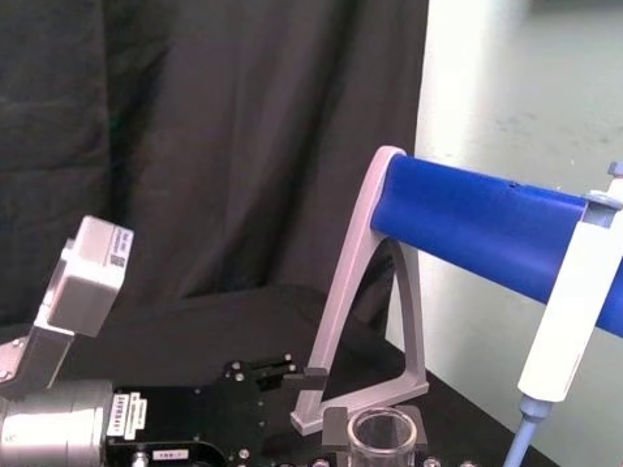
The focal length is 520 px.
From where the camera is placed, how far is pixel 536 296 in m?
0.327

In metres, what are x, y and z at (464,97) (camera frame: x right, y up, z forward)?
(0.273, 0.242, 0.913)

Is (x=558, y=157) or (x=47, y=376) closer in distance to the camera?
(x=47, y=376)

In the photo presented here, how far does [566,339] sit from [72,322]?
25.5 centimetres

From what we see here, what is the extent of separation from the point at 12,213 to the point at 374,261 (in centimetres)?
58.3

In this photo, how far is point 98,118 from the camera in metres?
0.696

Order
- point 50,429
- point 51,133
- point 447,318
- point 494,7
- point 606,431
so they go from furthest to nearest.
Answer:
point 447,318
point 494,7
point 606,431
point 51,133
point 50,429

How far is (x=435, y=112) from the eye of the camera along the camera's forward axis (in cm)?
94.1

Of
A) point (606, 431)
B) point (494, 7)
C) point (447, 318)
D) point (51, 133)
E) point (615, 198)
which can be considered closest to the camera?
point (615, 198)

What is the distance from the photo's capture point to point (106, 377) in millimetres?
592

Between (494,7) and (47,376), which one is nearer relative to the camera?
(47,376)

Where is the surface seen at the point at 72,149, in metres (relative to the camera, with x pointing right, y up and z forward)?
(-0.315, 0.110, 0.692)

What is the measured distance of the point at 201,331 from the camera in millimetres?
704

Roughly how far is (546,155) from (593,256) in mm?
573

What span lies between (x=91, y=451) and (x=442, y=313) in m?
0.831

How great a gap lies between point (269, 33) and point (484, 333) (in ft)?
2.093

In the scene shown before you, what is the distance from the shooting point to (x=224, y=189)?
0.786m

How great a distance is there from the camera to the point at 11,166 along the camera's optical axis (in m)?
0.662

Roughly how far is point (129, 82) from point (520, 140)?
0.597 m

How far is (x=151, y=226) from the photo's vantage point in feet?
2.547

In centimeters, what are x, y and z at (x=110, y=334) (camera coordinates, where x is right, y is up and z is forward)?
(-26.6, -13.4, 68.3)

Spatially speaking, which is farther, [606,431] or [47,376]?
[606,431]

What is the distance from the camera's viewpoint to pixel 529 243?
336 mm
